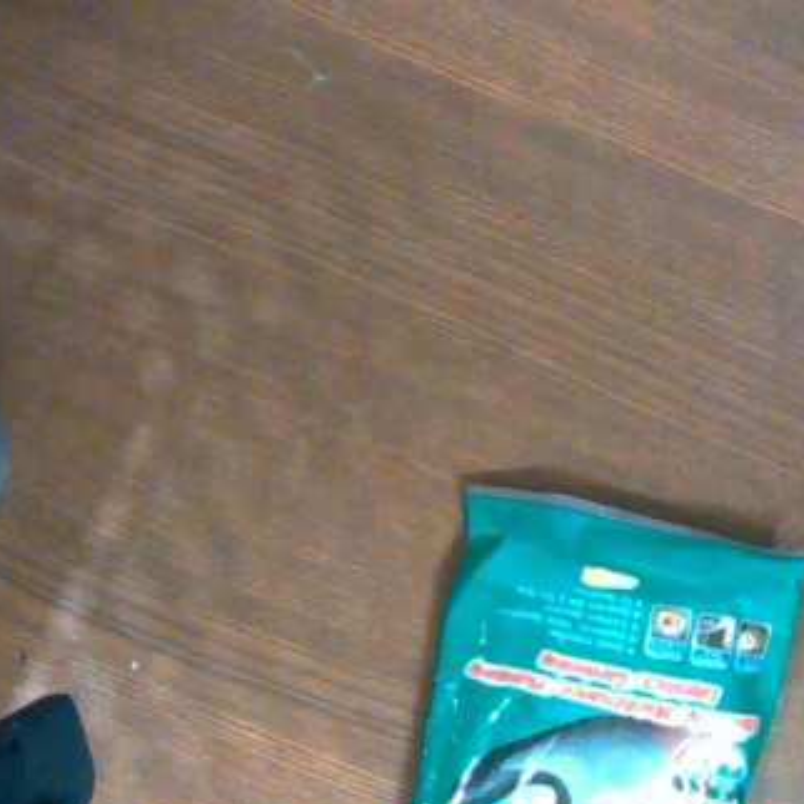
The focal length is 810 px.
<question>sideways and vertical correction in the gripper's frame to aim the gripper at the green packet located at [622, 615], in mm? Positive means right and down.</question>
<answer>+50, +123</answer>
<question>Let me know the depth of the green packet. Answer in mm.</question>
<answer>313</answer>
